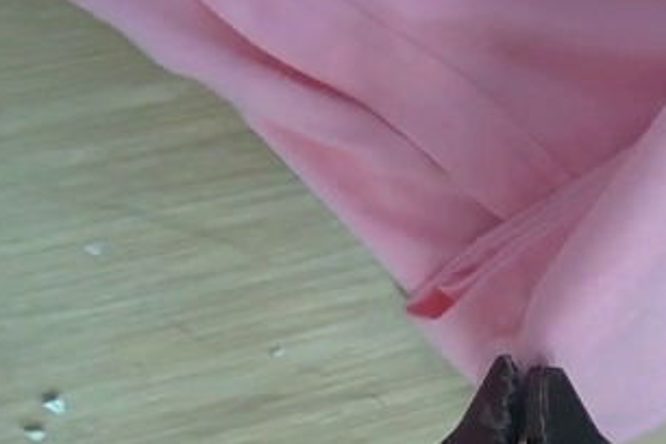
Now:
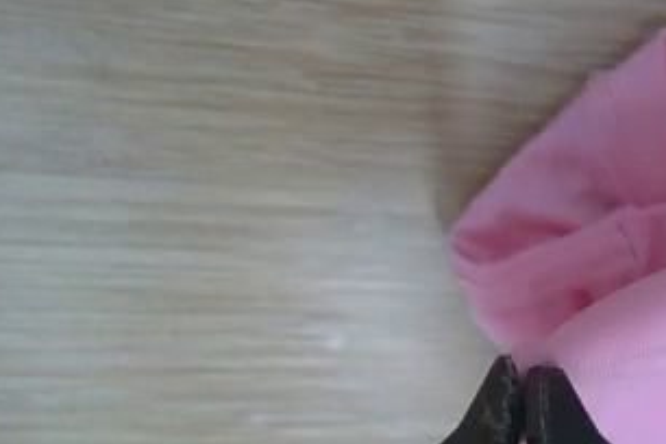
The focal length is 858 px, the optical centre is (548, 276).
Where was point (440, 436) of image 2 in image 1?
[65, 122]
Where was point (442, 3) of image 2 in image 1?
out of view
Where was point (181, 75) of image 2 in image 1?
out of view
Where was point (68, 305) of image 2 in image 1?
out of view
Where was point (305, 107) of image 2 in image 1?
out of view
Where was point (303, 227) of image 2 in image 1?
out of view
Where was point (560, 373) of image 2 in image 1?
on the gripper
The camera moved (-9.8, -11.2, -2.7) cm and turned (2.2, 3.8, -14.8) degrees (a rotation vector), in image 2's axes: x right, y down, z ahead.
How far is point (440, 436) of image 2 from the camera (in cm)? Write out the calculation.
In image 1: (65, 122)
Lens distortion: small
Without the rotation = (65, 122) rotated by (-2.2, -3.8, 14.8) degrees = (46, 21)
Disparity in y = 21 − 436 = -415 px
Pixels from centre = 21 − 276 = -255 px
Depth = (focal length × move down − pixels from centre × move ahead) / disparity = (858 × (-11.2) − (-255) × (-2.7)) / (-415) = (-9609.6 − 688.5) / (-415) = -10298.1 / (-415) = 24.8 cm
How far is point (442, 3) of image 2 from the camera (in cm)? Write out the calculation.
In image 1: out of view, so can't triangulate
Depth by eye ≈ 19.5 cm
